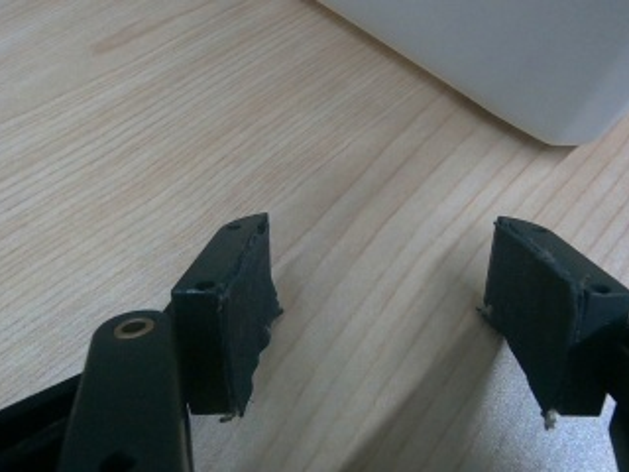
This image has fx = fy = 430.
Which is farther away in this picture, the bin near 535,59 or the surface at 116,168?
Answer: The surface at 116,168 lies farther out.
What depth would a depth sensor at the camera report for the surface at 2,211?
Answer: Maybe 12.5 cm.
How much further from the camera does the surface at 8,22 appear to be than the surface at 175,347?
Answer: Depth difference is 10.0 cm.
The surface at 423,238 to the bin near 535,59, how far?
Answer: ~5.3 cm
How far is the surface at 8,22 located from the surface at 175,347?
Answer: 16.6 cm
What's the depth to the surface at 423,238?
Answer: The surface at 423,238 sits about 11.4 cm away.
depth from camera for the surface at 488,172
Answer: It's 12.3 cm away.
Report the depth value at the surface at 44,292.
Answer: The surface at 44,292 sits about 11.3 cm away.
